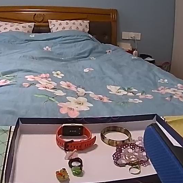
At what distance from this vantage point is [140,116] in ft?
1.495

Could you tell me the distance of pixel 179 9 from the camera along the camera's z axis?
2476mm

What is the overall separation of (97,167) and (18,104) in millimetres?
396

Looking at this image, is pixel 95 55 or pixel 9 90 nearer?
pixel 9 90

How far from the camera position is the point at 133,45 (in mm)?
2625

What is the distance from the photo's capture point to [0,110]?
0.584 m

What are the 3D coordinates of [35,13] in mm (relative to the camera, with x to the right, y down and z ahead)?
(-611, -864, 2174)

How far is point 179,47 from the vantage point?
2.605m

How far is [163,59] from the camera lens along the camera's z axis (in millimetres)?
2795

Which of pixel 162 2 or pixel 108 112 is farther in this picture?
pixel 162 2

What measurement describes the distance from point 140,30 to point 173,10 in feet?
1.953

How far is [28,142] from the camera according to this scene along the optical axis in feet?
1.213

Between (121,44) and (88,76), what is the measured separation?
1.522 metres

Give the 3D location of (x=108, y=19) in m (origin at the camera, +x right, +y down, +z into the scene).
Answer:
(0.208, -0.830, 2.360)

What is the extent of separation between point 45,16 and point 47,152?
2114mm

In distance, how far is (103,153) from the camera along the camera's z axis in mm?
366

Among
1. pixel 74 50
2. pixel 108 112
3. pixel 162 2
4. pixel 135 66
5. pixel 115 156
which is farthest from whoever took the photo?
pixel 162 2
